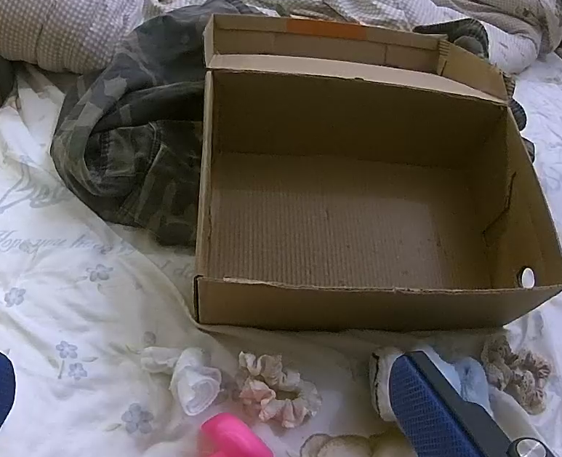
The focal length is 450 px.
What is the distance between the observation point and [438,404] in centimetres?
9.1

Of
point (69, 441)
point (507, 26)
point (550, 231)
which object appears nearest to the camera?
point (69, 441)

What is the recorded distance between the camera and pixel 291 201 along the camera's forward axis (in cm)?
41.7

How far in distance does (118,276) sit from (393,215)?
26.0 centimetres

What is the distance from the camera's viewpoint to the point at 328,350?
1.090 feet

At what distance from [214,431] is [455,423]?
19.7cm

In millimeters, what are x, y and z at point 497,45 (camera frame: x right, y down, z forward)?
(450, -355, 773)

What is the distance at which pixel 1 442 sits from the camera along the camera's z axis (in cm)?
23.2

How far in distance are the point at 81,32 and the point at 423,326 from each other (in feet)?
1.66

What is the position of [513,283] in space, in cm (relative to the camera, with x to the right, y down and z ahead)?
(21.7, 5.0, 37.3)

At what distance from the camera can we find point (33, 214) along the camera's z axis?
0.38m

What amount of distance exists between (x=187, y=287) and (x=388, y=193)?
21.7 centimetres

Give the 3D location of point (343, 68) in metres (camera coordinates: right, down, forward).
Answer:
(0.066, -0.157, 0.425)

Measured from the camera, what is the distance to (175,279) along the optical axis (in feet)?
1.18

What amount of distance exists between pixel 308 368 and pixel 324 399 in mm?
27

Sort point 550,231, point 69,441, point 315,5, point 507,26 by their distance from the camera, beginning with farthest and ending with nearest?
point 507,26
point 315,5
point 550,231
point 69,441

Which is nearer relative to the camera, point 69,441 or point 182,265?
point 69,441

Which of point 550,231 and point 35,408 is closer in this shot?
point 35,408

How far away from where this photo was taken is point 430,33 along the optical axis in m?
0.54

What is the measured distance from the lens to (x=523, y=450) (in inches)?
2.79

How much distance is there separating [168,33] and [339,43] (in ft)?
0.69

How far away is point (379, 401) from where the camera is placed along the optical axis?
292 millimetres

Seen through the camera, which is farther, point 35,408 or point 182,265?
point 182,265
